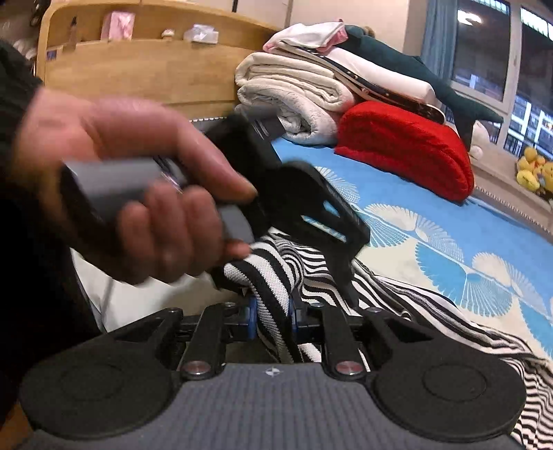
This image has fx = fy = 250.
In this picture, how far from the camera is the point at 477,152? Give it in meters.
1.09
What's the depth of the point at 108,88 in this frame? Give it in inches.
28
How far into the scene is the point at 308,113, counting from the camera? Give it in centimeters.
97
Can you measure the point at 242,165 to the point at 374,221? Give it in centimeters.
46
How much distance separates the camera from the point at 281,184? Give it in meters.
0.18
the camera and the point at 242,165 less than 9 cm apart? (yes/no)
no
